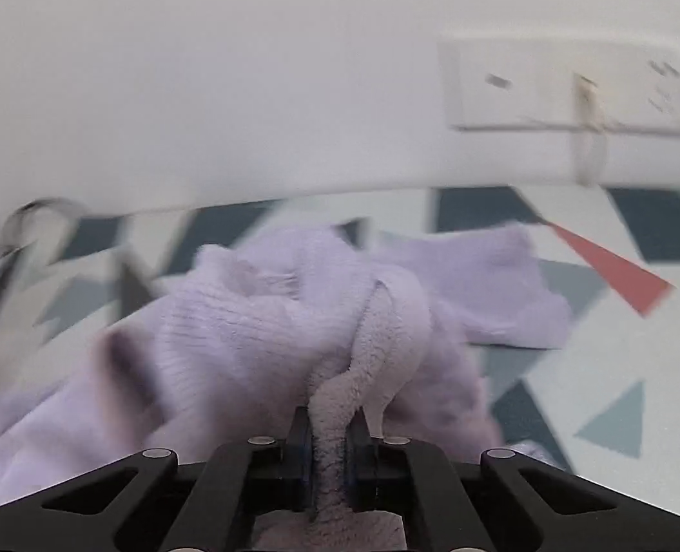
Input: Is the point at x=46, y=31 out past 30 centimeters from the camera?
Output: Yes.
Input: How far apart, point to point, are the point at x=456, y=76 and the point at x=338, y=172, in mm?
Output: Close to 161 millimeters.
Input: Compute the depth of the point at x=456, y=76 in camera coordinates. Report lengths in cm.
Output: 41.6 centimeters, roughly.
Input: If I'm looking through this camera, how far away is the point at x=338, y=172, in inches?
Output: It's 19.9 inches away.
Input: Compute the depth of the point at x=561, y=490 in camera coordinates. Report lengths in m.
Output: Around 0.073 meters.
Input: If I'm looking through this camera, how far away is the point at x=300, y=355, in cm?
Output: About 13.1 centimeters from the camera.
